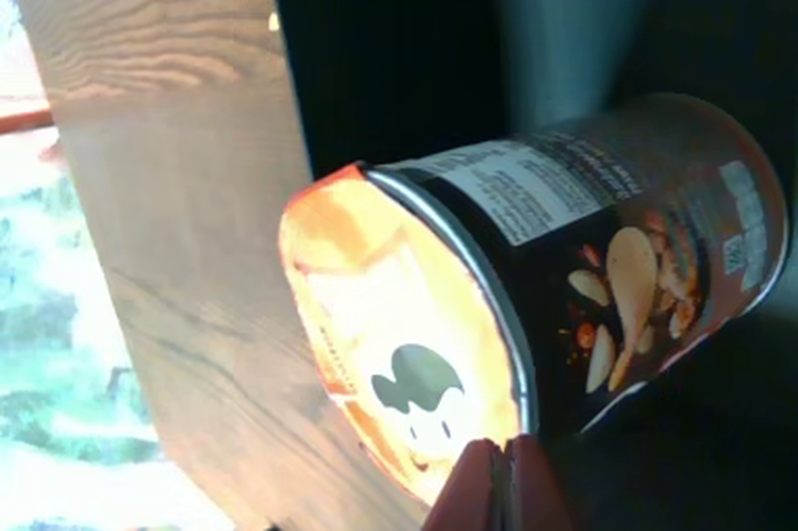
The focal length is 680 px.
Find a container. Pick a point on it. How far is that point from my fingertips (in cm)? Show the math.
Where the fingertips would meet: at (492, 486), depth: about 9.5 cm
Container: at (515, 269), depth: about 11.6 cm
Forward = object depth - fingertip depth = 11.6 - 9.5 = 2.1 cm
Right of the fingertips: about 0.4 cm
Down from the fingertips: about -2.9 cm
Distance = sqrt(forward^2 + right^2 + down^2) = sqrt(2.1^2 + 0.4^2 + (-2.9)^2) = 3.6 cm
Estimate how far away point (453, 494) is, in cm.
7.4
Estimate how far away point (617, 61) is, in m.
0.193
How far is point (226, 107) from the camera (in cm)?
40.4
